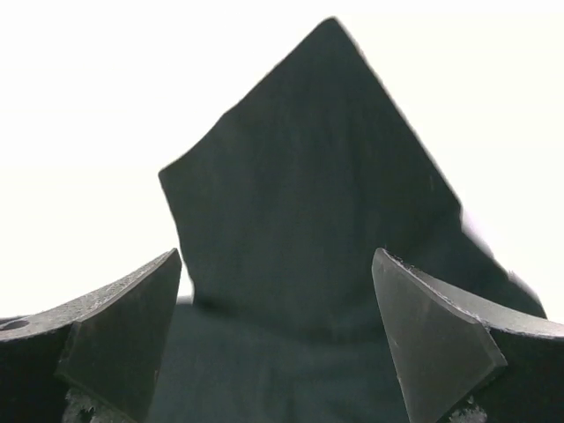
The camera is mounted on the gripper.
What's the depth of the spot at pixel (78,231) in this frame in inches? 14.6 in
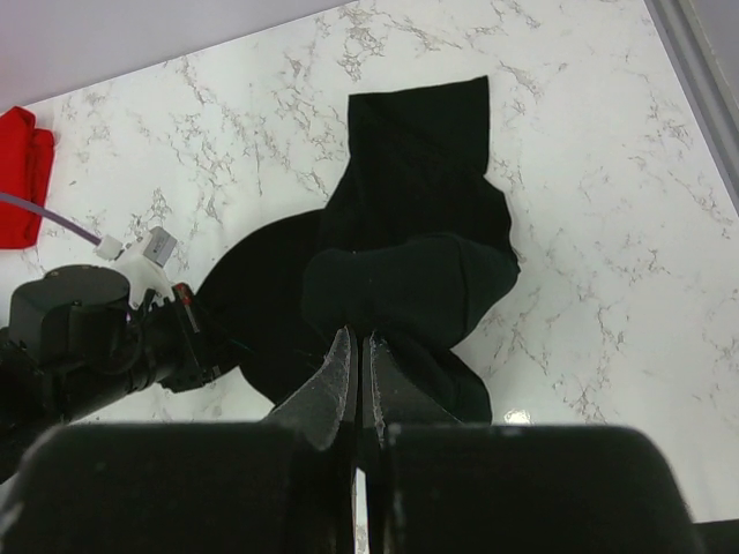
What's the depth of the spot at pixel (393,233) in this frame in inches? 20.4 in
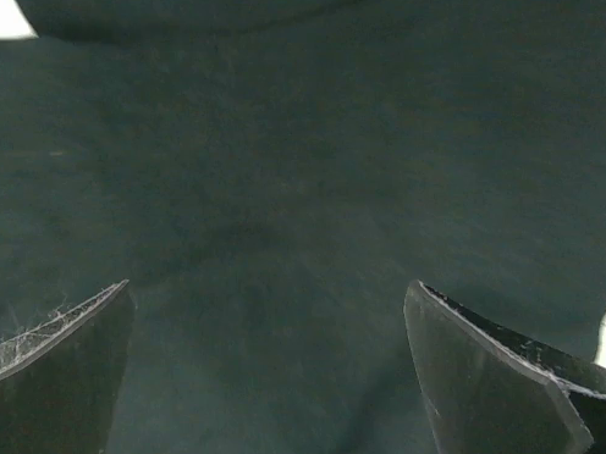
What's the depth of the spot at pixel (274,446) in this frame in inches? 10.8 in
